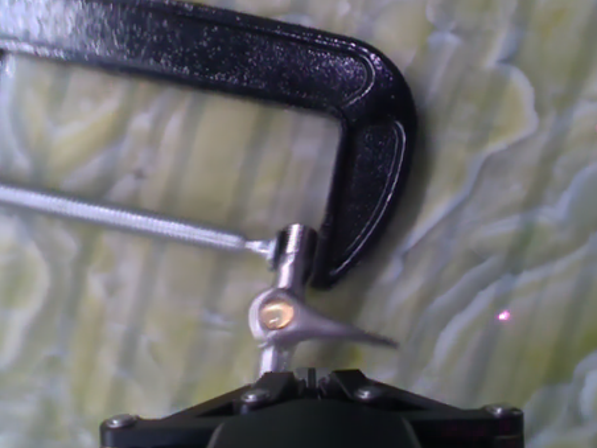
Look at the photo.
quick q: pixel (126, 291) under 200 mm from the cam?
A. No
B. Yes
A.
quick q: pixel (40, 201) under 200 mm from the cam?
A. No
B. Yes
A.
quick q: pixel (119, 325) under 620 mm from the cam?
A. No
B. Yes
B.
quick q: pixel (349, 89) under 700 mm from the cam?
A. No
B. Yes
B.
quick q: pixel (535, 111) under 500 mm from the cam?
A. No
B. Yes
B.
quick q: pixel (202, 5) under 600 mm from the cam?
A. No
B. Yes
B.
